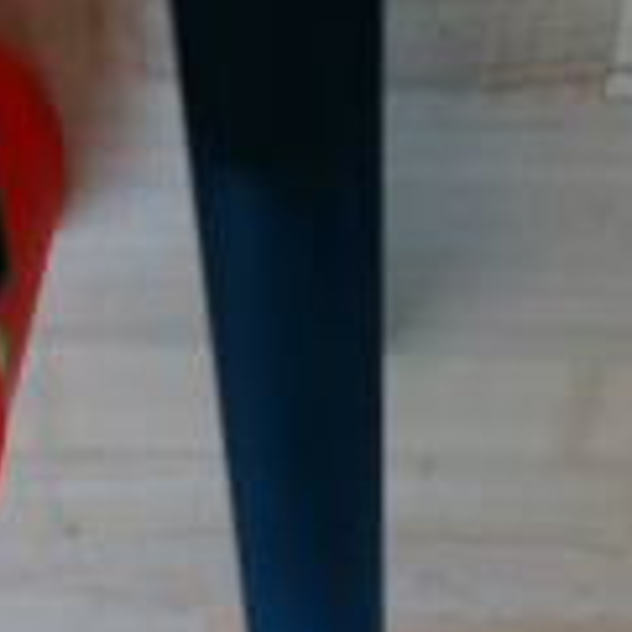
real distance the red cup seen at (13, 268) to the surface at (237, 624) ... 0.181 meters
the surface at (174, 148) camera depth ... 0.199 meters
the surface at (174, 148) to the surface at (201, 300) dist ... 0.041 meters
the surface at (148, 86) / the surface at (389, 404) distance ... 0.114 meters
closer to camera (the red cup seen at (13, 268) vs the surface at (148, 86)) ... the red cup seen at (13, 268)
